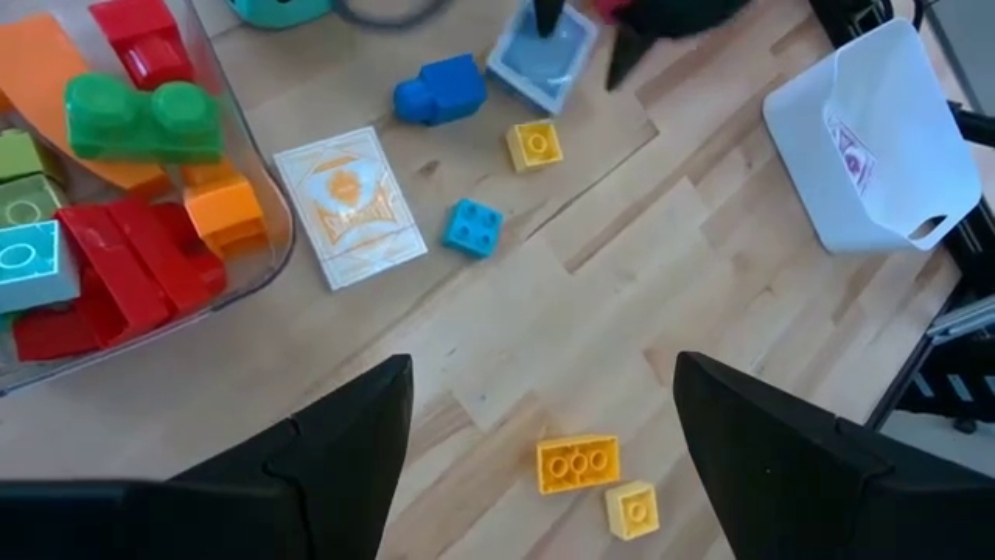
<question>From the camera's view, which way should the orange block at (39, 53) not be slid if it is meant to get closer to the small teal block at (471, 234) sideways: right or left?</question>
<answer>left</answer>
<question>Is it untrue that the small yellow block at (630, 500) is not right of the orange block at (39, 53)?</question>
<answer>yes</answer>
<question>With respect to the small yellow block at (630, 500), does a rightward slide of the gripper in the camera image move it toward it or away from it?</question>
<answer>toward it</answer>
